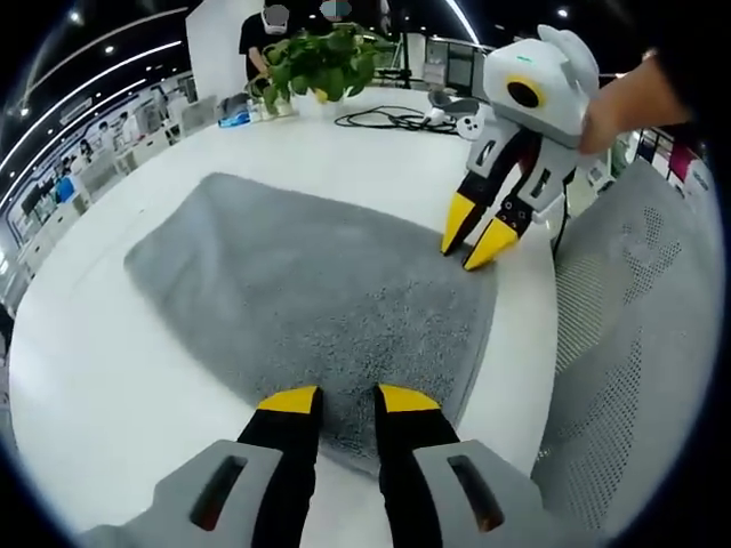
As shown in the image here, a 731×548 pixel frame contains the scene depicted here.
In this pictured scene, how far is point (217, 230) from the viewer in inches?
8.27

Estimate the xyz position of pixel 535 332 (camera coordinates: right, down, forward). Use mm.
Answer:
(137, 42, 147)

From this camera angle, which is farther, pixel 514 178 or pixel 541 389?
pixel 514 178

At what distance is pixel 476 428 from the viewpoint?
4.28 inches

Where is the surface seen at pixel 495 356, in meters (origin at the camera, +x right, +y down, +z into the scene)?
(0.093, 0.053, 0.138)

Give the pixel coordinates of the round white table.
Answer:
(103, 377)

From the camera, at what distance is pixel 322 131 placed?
45.6 centimetres

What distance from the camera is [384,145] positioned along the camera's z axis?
0.38 metres

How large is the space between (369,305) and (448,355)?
6.0 centimetres

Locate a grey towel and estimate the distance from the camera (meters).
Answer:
[310, 285], 0.167 meters

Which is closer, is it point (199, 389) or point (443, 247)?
point (199, 389)

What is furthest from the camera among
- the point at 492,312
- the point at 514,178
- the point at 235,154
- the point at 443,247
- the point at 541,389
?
the point at 235,154

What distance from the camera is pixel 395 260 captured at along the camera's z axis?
0.18 meters

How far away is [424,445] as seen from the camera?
6.1 cm

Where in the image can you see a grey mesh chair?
(640,343)

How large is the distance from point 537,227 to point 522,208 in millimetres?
136

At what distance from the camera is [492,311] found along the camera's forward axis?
16.0cm

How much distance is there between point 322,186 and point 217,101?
2.80m

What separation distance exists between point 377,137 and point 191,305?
0.43 metres

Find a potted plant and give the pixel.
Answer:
(314, 63)

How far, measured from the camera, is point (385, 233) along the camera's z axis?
20.2cm
